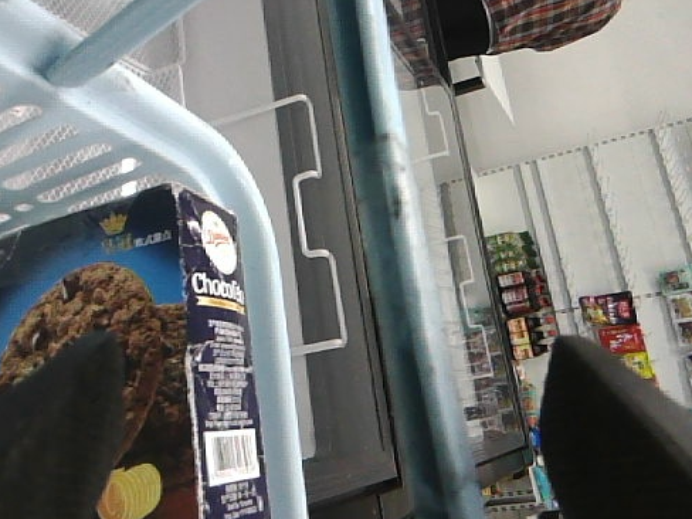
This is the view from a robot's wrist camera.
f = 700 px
which closer to fingertip, the navy cookie box seen at <211, 362> or the basket seen at <77, 122>
Answer:
navy cookie box
